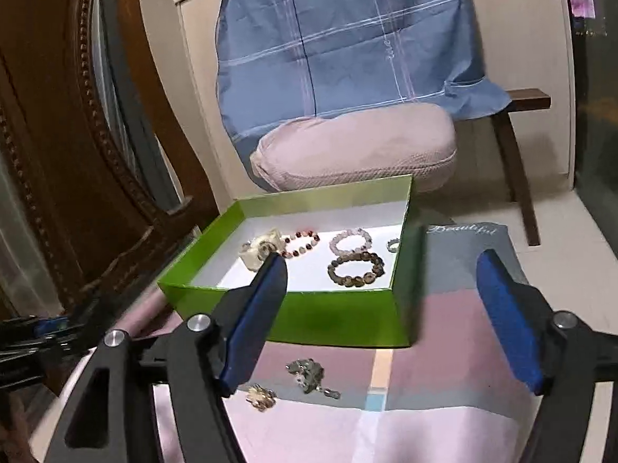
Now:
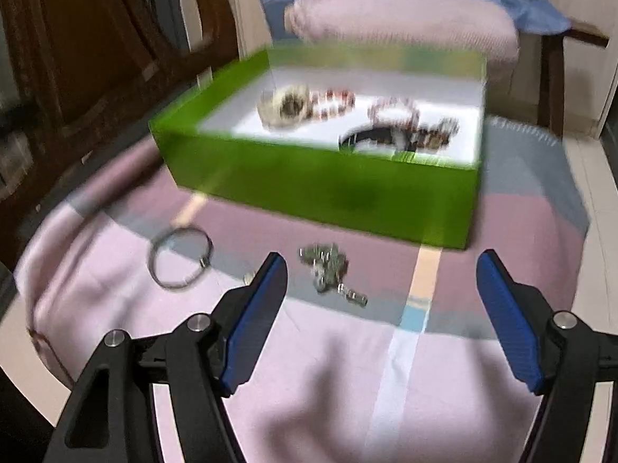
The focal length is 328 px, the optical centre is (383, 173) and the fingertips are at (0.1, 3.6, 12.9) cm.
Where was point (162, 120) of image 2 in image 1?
[165, 277]
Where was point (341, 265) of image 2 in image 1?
[317, 372]
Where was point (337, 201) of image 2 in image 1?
[311, 325]
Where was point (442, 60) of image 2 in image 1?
[381, 188]
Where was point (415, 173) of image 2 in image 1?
[364, 296]
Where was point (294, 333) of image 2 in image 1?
[288, 424]
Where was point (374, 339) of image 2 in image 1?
[346, 420]
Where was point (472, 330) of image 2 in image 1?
[419, 404]
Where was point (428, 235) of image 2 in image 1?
[381, 340]
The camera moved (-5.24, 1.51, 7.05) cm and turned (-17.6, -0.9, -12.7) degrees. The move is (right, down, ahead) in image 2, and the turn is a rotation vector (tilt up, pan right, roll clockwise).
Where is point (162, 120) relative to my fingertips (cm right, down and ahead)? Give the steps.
In image 1: (165, 277)
Lens distortion: too large to triangulate
Depth by eye ≈ 24.5 cm
Right of the camera ≈ -20.1 cm
Down from the camera ≈ -4.8 cm
Offset = (right, down, depth) - fingertips = (-20.1, -4.8, 24.5) - (0.1, 3.6, 12.9) = (-20.2, -8.4, 11.6) cm
Between the fingers? no
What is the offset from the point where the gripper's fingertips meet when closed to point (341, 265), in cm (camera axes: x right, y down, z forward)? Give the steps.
In image 1: (317, 372)
Lens distortion: too large to triangulate
Depth by eye ≈ 20.4 cm
Right of the camera ≈ -2.7 cm
Down from the camera ≈ 5.9 cm
Offset = (right, down, depth) - fingertips = (-2.7, 5.9, 20.4) - (0.1, 3.6, 12.9) = (-2.8, 2.3, 7.5) cm
Between the fingers? no
